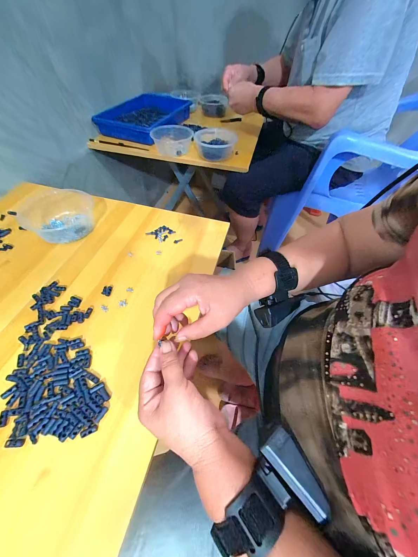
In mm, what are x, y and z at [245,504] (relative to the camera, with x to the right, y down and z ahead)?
(28, 177, 165)

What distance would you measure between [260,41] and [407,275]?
107.5cm

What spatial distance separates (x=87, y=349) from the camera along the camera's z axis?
12.40 inches

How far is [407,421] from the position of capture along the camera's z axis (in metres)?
0.136

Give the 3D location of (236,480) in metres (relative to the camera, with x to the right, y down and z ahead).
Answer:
(0.023, 0.167, 0.174)

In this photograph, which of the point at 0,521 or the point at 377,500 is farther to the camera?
the point at 0,521

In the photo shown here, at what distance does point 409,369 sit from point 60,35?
0.986m

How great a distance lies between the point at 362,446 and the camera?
156mm

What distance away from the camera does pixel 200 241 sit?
1.532ft

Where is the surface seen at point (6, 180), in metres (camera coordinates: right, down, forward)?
(-0.495, -0.240, 0.515)

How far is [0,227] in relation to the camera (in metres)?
0.456

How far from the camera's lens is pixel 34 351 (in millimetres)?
308

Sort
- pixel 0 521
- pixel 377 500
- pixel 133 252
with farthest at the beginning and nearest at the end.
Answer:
1. pixel 133 252
2. pixel 0 521
3. pixel 377 500

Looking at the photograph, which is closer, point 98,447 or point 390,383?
point 390,383

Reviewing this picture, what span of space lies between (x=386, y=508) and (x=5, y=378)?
16.39 inches

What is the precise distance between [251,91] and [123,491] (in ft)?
2.875

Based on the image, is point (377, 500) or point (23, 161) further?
point (23, 161)

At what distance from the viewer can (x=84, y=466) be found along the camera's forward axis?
240mm

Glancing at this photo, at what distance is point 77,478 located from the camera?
233mm

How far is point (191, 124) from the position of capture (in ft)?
2.598

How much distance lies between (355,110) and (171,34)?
63.6 centimetres

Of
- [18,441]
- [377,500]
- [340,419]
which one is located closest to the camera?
[377,500]

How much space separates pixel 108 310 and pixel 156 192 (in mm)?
971
